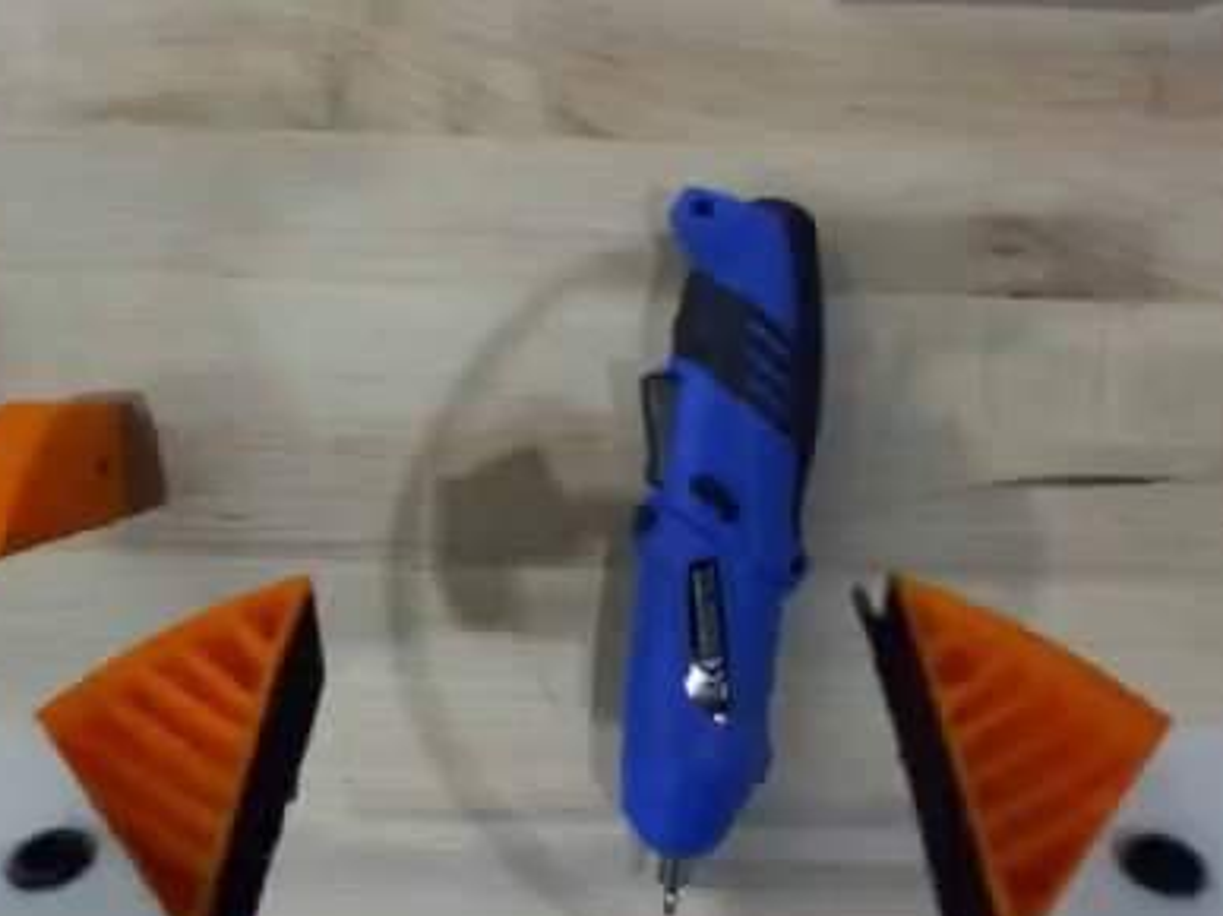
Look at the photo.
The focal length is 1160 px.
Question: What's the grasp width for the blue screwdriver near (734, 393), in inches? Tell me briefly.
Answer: Something like 2 in.

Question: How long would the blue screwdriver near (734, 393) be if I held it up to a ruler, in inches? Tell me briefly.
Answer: Approximately 8 in.

